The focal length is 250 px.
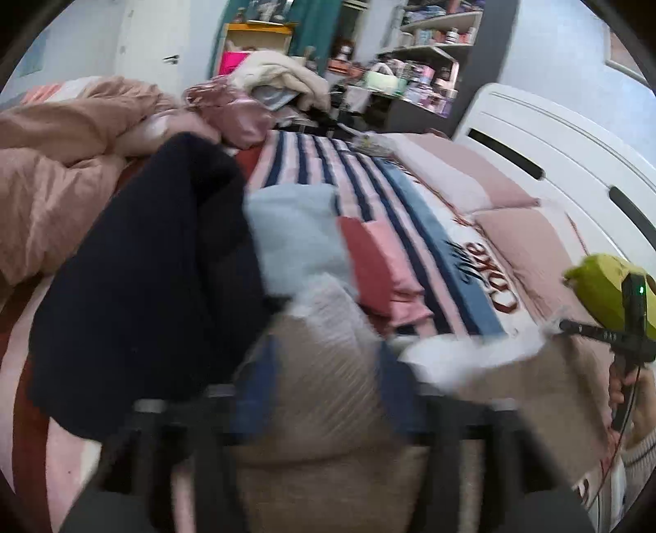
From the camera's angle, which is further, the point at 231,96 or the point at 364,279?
the point at 231,96

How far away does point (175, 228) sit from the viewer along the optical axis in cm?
12.1

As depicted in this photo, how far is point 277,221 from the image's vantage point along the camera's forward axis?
194 mm

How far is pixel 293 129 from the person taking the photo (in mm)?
1398

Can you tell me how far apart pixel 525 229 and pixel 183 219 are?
74.0 cm

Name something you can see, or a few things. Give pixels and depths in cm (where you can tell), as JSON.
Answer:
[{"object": "dark navy garment", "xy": [155, 279], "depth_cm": 11.8}, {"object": "peach duvet", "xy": [53, 164]}]

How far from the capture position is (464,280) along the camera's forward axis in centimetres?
43.6

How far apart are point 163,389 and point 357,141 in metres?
1.049

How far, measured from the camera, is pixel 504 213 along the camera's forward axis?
22.81 inches

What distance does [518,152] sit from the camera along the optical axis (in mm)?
742

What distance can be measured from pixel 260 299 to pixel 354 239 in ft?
0.494

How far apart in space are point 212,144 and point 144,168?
0.166 feet

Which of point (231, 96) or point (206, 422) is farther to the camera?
point (231, 96)

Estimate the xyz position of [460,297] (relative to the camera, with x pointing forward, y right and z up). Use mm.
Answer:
(395, 233, -34)

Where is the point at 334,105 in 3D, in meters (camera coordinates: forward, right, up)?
(1.721, 0.064, 1.418)

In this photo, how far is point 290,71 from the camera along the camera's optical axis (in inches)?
42.33

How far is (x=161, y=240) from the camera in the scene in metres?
0.119

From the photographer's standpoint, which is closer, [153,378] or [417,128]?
[153,378]
